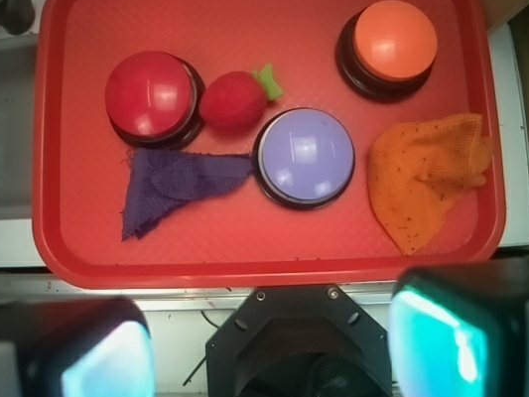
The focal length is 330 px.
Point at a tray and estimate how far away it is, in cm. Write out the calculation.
Position in the image: (241, 14)
Edge pixels: (35, 124), (497, 124)
Size in the image = 497 − 35 = 462 px
Real size ≈ 42.4 cm
Depth = focal length × real size ÷ size in the image = 330 × 42.4 ÷ 462 = 30.3 cm
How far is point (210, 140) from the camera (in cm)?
29.0
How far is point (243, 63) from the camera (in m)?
0.302
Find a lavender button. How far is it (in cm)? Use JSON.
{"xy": [305, 163], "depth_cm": 26.1}
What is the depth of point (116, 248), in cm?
28.8
